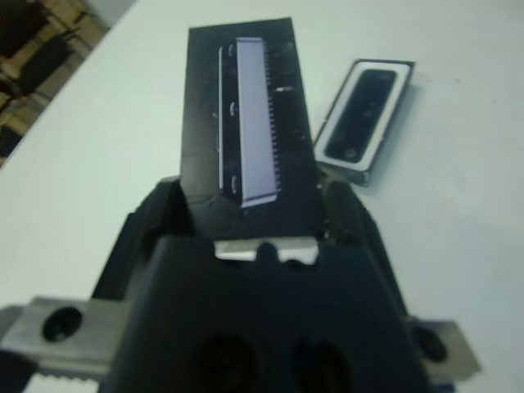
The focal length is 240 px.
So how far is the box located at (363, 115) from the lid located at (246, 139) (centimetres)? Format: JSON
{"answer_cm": 13.2}
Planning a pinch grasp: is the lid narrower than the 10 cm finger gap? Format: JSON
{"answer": true}
